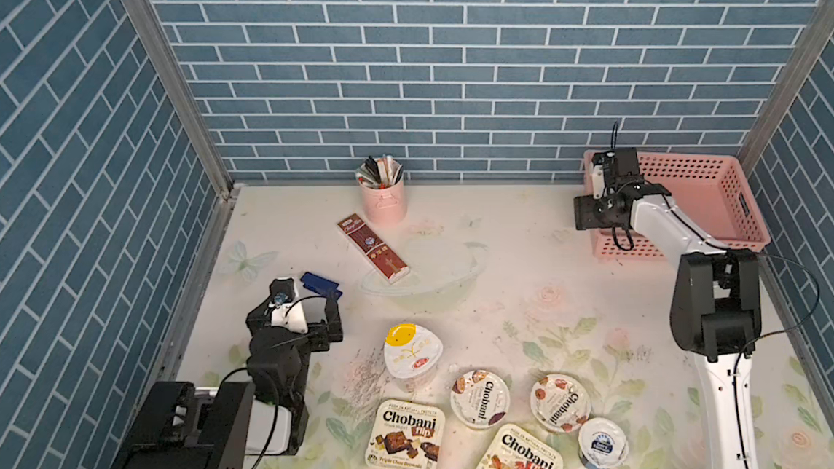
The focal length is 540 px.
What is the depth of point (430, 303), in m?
1.031
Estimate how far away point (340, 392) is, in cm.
91.5
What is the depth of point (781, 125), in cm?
110.7
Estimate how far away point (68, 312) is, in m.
0.773
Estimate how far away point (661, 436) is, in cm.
87.7
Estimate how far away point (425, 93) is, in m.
1.085
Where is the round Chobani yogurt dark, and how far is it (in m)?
(479, 397), 0.857 m
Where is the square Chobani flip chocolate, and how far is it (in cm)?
(403, 438), 82.6 cm
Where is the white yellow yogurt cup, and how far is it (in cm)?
(410, 350), 86.1 cm
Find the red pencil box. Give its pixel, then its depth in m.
(383, 258), 1.084 m
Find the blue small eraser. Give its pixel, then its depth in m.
(311, 282), 1.040 m
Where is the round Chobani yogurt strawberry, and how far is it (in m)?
(559, 403), 0.858 m
